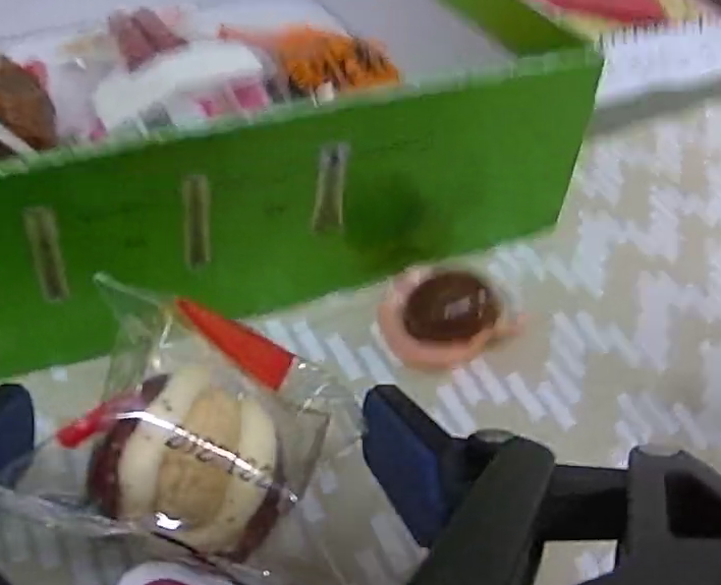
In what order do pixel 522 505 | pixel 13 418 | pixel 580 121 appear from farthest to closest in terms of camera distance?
pixel 580 121, pixel 13 418, pixel 522 505

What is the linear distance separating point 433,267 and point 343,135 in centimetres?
7.0

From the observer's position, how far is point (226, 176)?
6.97 inches

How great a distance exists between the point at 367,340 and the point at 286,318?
24 millimetres

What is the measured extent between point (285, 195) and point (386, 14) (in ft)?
0.552

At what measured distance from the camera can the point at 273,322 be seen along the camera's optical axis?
21.9 centimetres

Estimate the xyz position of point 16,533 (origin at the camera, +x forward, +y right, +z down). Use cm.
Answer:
(16.1, -7.9, 5.9)

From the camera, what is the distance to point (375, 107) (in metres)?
0.184

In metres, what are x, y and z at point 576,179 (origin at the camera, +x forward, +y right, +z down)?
(0.288, 0.086, -0.042)

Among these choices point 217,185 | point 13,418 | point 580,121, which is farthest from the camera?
point 580,121

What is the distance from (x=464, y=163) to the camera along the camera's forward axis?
21.5 centimetres

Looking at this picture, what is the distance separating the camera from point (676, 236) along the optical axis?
271 mm

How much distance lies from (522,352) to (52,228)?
0.450 ft

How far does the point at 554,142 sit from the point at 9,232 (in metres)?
0.161

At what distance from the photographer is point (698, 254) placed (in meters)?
0.265

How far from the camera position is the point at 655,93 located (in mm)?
348

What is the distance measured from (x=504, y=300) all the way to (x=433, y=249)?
2.8 cm

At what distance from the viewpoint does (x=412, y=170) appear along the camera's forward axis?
207mm

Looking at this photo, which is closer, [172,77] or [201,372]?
[201,372]

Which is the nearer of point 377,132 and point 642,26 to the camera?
point 377,132

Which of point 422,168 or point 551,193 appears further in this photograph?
point 551,193

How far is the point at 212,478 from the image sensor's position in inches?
4.91

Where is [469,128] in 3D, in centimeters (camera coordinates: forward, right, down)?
(20.6, 3.1, -4.4)
